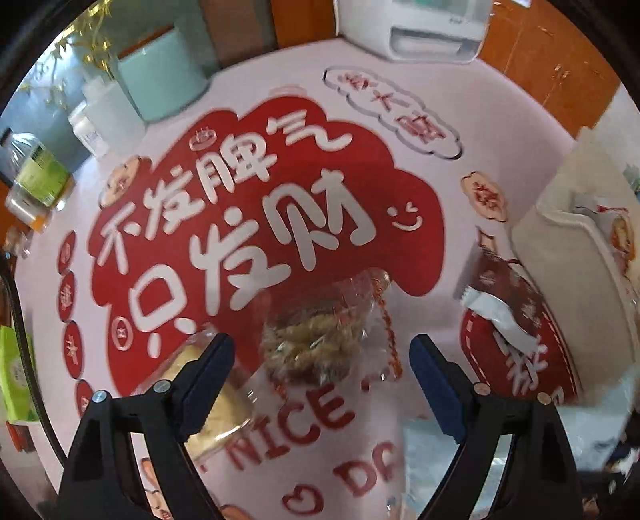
- depth to the spot at (360, 302): 6 inches.
- depth to the spot at (417, 189): 7 inches.
- depth to the spot at (371, 172): 7 inches.
- depth to the spot at (361, 423): 5 inches.
- depth to the spot at (476, 261): 6 inches.
- depth to the spot at (283, 268): 7 inches.
- the spot at (122, 391) depth (from camera): 5 inches.
